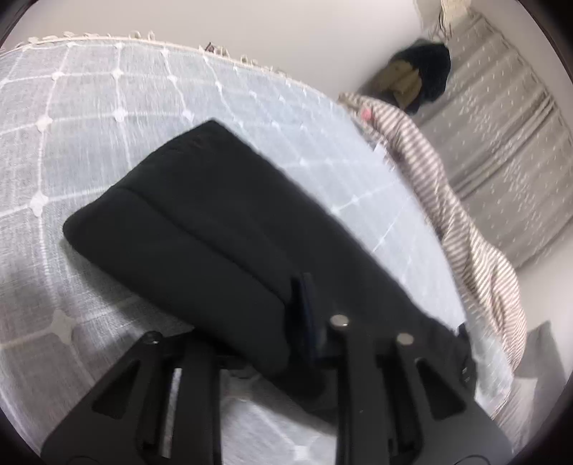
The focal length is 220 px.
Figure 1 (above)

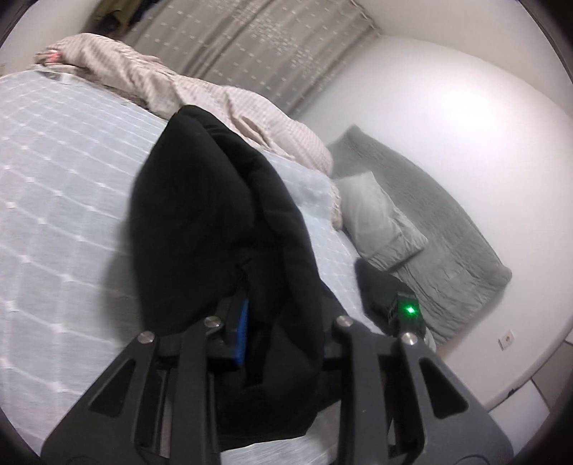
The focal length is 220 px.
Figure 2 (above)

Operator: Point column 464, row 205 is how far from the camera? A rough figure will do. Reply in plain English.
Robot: 40 in or so.
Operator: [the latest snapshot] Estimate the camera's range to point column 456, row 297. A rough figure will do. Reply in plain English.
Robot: Roughly 33 in from the viewpoint.
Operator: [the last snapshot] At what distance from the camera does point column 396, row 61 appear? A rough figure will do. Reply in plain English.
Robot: Roughly 63 in.
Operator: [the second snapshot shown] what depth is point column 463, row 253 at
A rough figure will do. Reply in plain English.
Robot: About 35 in.
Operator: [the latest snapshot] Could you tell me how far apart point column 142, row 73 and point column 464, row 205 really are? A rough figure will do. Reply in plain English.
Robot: Around 70 in.
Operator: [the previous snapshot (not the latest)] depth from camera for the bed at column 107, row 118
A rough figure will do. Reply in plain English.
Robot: Estimated at 5 in.
